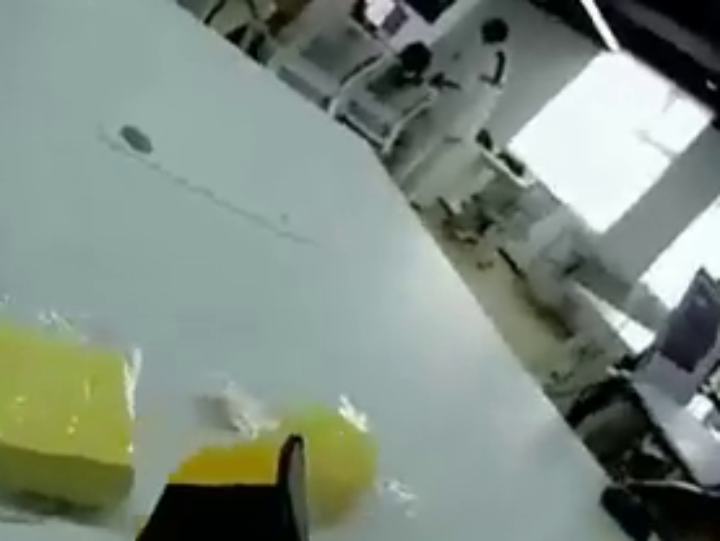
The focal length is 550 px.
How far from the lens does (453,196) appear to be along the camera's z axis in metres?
5.19

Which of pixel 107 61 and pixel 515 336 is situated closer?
pixel 107 61

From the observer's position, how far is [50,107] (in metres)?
0.46

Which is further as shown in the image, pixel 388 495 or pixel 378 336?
pixel 378 336

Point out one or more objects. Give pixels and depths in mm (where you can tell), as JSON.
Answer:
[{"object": "round block", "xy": [326, 461], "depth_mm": 358}, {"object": "square block", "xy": [50, 414]}]

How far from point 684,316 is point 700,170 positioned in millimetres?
4645

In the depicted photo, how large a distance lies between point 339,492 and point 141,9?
809 millimetres

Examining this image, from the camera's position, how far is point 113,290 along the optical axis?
1.254 ft

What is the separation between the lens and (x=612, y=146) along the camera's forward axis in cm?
516.3

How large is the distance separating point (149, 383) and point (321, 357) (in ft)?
0.68

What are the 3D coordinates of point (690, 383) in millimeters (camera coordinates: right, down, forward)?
(682, 269, 1013)

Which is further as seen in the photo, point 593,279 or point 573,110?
point 573,110

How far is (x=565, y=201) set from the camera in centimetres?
527.9

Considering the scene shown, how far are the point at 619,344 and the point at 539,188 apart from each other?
3.15 m

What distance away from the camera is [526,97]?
5928 mm

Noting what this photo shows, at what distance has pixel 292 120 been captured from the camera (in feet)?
3.41

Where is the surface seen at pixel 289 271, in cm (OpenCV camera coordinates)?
(-7.8, 0.3, 60.9)

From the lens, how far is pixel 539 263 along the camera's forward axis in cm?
512.7
